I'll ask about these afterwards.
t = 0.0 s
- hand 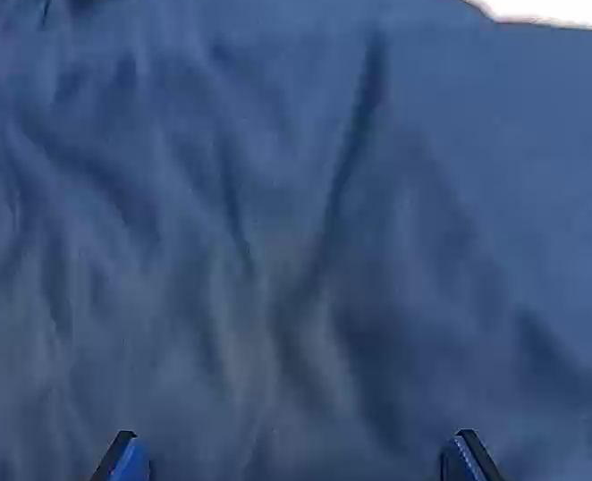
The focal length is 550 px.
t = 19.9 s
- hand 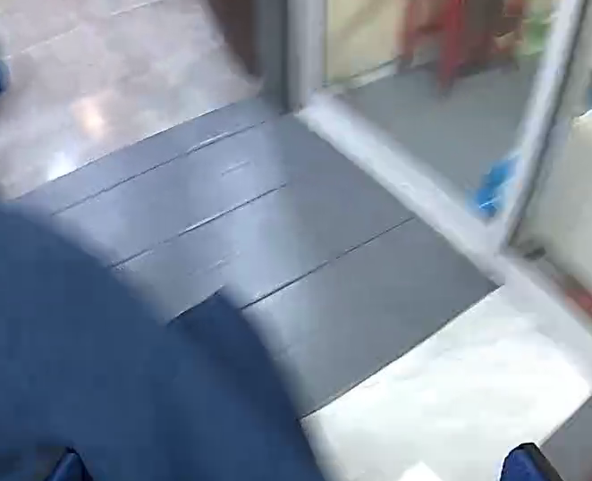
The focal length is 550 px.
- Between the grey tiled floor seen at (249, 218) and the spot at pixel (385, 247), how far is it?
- Roughly 36.3 cm.
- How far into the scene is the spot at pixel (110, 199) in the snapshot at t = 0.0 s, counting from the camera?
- Roughly 16.5 cm.
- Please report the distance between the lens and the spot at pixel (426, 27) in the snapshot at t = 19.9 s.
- Roughly 178.3 cm.
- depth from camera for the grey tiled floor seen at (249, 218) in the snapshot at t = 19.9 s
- Roughly 144.6 cm.
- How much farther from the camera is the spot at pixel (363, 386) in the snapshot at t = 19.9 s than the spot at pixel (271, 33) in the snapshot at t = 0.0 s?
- 92.5 cm.
